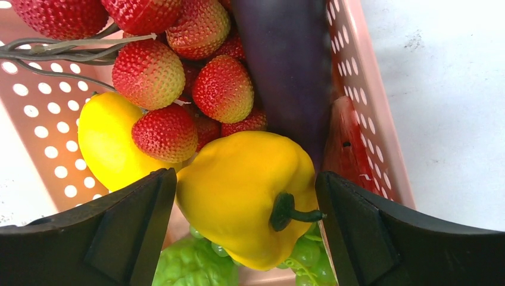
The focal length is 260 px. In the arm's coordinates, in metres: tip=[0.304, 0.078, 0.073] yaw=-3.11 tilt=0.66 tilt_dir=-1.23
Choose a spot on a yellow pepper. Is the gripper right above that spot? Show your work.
Yellow pepper: pixel (246, 181)
Spot straight below the gripper: (245, 174)
Offset right in the picture ≈ 0.006 m
Offset up in the picture ≈ 0.005 m (measured in the arm's xy plane; from this camera angle, the point appears below the landing spot)
Picture right, in the arm's axes = (cos(yaw), sin(yaw)) = (cos(-3.11), sin(-3.11)) = (-1.000, -0.032)
Picture up, in the arm's axes = (-sin(yaw), cos(yaw)) = (0.032, -1.000)
Move = offset right * picture right + offset up * picture up = 0.006 * (-1.000, -0.032) + 0.005 * (0.032, -1.000) = (-0.006, -0.005) m
Goal = tip + move = (0.304, 0.078) + (-0.006, -0.005) = (0.298, 0.073) m
Length of the move = sqrt((-0.006)^2 + (-0.005)^2) = 0.008 m
Lined up (within 0.02 m)? 0.008 < 0.02, so yes
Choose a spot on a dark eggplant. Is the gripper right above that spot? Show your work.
Dark eggplant: pixel (281, 25)
Spot straight below the gripper: (245, 174)
Offset right in the picture ≈ 0.019 m
Offset up in the picture ≈ 0.078 m
Picture right, in the arm's axes = (cos(yaw), sin(yaw)) = (cos(-3.11), sin(-3.11)) = (-1.000, -0.032)
Picture up, in the arm's axes = (-sin(yaw), cos(yaw)) = (0.032, -1.000)
Move = offset right * picture right + offset up * picture up = 0.019 * (-1.000, -0.032) + 0.078 * (0.032, -1.000) = (-0.017, -0.079) m
Goal = tip + move = (0.304, 0.078) + (-0.017, -0.079) = (0.287, -0.001) m
Length of the move = sqrt((-0.017)^2 + (-0.079)^2) = 0.081 m
Lined up (within 0.02 m)? 0.081 >= 0.02, so no
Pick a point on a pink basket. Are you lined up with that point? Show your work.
Pink basket: pixel (43, 99)
Spot straight below the gripper: (245, 174)
Offset right in the picture ≈ -0.149 m
Offset up in the picture ≈ 0.039 m
Picture right, in the arm's axes = (cos(yaw), sin(yaw)) = (cos(-3.11), sin(-3.11)) = (-1.000, -0.032)
Picture up, in the arm's axes = (-sin(yaw), cos(yaw)) = (0.032, -1.000)
Move = offset right * picture right + offset up * picture up = -0.149 * (-1.000, -0.032) + 0.039 * (0.032, -1.000) = (0.150, -0.034) m
Goal = tip + move = (0.304, 0.078) + (0.150, -0.034) = (0.454, 0.044) m
Length of the move = sqrt(0.150^2 + (-0.034)^2) = 0.154 m
Lined up (within 0.02 m)? 0.154 >= 0.02, so no
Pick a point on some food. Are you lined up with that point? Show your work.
Food: pixel (223, 92)
Spot straight below the gripper: (245, 174)
Offset right in the picture ≈ -0.014 m
Offset up in the picture ≈ 0.046 m
Picture right, in the arm's axes = (cos(yaw), sin(yaw)) = (cos(-3.11), sin(-3.11)) = (-1.000, -0.032)
Picture up, in the arm's axes = (-sin(yaw), cos(yaw)) = (0.032, -1.000)
Move = offset right * picture right + offset up * picture up = -0.014 * (-1.000, -0.032) + 0.046 * (0.032, -1.000) = (0.015, -0.046) m
Goal = tip + move = (0.304, 0.078) + (0.015, -0.046) = (0.319, 0.032) m
Length of the move = sqrt(0.015^2 + (-0.046)^2) = 0.048 m
Lined up (within 0.02 m)? 0.048 >= 0.02, so no
